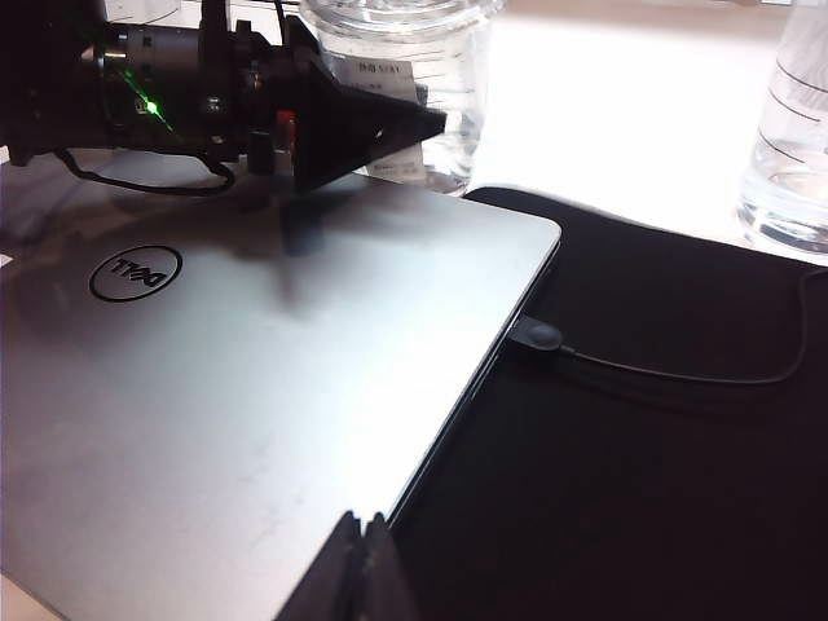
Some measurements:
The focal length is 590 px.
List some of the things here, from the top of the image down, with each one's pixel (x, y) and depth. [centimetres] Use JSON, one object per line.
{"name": "clear glass container", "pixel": [432, 53], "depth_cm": 26.7}
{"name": "clear glass container", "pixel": [784, 194], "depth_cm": 27.2}
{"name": "black USB cable", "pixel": [538, 335], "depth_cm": 23.1}
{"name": "silver Dell laptop", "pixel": [196, 392], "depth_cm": 21.0}
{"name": "black desk mat", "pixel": [566, 489], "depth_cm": 19.3}

